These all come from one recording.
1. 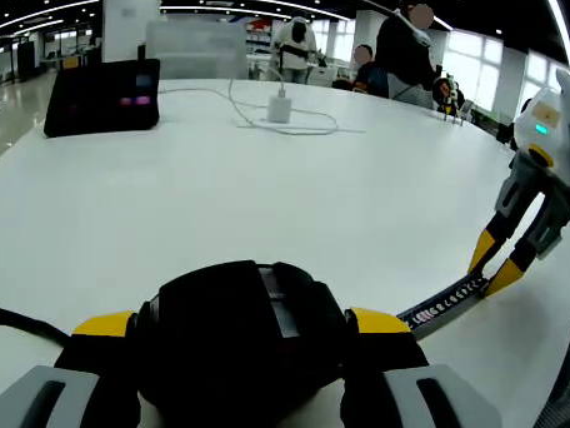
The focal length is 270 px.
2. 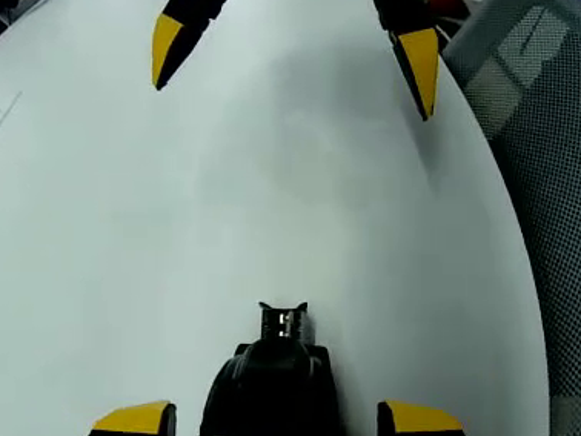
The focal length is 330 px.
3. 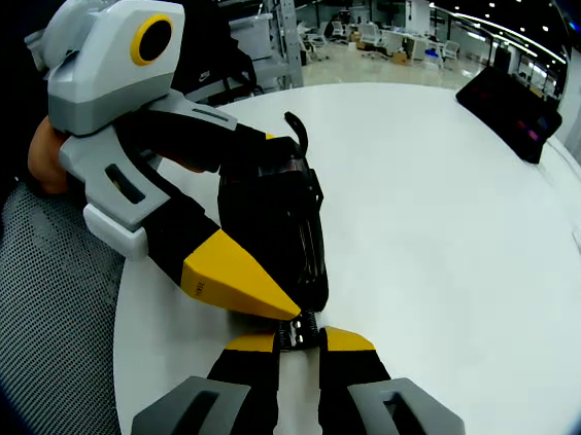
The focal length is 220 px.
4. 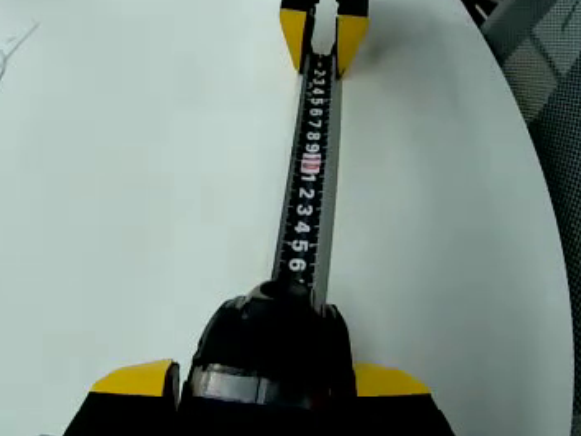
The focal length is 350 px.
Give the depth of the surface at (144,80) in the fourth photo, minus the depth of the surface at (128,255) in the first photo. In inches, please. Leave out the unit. 3.0
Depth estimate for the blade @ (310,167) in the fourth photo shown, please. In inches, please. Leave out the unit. 8.1
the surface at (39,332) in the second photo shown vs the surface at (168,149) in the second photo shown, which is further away surface at (168,149) in the second photo shown
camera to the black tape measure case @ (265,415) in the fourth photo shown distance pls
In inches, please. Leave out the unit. 3.0
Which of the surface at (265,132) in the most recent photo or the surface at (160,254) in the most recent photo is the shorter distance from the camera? surface at (160,254) in the most recent photo
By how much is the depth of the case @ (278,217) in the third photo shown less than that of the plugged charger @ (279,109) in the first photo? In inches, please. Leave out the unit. 15.7
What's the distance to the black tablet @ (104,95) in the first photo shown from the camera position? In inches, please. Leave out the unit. 14.4
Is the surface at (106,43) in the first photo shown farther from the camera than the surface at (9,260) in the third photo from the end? yes
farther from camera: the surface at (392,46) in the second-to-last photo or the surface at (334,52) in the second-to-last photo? surface at (334,52) in the second-to-last photo
